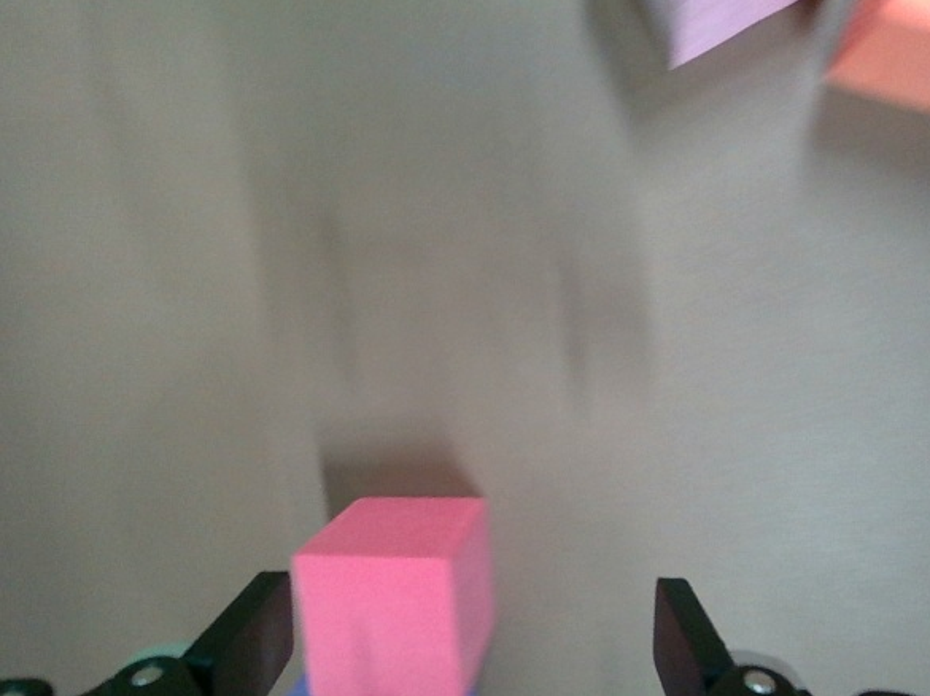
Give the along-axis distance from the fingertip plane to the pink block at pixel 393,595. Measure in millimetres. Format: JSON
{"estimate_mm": 51}

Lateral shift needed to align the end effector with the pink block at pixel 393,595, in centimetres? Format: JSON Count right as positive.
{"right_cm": -3.2}

